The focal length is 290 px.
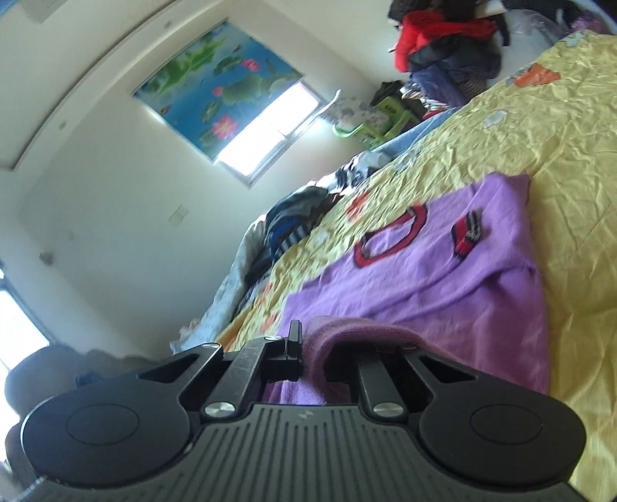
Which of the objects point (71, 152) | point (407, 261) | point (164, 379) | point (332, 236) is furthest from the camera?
point (71, 152)

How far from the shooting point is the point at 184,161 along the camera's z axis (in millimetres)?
2228

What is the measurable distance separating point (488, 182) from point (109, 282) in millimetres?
2737

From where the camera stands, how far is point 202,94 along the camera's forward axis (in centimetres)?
219.2

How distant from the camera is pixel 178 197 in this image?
7.382 feet

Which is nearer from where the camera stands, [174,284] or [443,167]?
[443,167]

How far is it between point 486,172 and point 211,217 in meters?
2.25

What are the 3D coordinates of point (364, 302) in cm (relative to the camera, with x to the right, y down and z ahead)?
(8.3, 6.0, 39.1)

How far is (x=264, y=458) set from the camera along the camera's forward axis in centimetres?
4.2

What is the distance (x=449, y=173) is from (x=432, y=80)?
1145mm

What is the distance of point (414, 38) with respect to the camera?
1.11 meters

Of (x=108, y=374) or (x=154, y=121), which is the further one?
(x=154, y=121)

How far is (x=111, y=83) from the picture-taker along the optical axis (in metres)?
1.91

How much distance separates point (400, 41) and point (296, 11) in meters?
1.70

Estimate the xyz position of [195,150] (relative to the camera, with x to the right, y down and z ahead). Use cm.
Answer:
(-94.5, -93.8, 224.1)

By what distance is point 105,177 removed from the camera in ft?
6.75

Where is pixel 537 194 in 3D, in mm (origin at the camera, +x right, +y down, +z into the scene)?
(263, -74, 241)

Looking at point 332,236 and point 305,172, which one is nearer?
point 332,236

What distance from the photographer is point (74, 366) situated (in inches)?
52.44

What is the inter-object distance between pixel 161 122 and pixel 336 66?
1797 millimetres

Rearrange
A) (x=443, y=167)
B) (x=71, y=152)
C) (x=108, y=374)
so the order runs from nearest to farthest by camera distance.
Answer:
1. (x=443, y=167)
2. (x=108, y=374)
3. (x=71, y=152)

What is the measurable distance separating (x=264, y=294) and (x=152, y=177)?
1930 millimetres

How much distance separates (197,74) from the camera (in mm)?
2158
